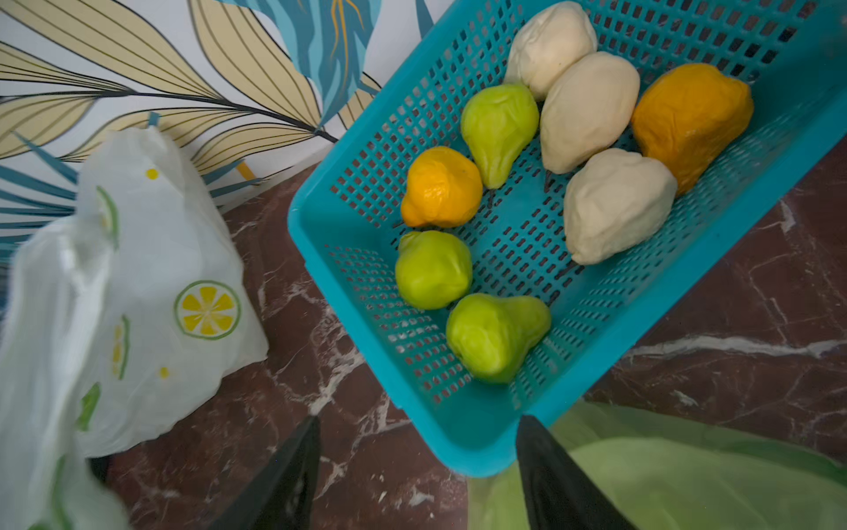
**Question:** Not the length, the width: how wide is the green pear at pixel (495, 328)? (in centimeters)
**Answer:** The real width of the green pear at pixel (495, 328) is roughly 6.5 centimeters.

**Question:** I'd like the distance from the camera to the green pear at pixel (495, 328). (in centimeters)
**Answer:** The range from the camera to the green pear at pixel (495, 328) is 22.3 centimeters.

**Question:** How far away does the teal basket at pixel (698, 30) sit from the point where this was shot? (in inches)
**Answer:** The teal basket at pixel (698, 30) appears at a camera distance of 8.9 inches.

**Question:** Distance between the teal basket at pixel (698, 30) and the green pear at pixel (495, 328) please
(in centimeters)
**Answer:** The actual distance between the teal basket at pixel (698, 30) and the green pear at pixel (495, 328) is close to 26.2 centimeters.

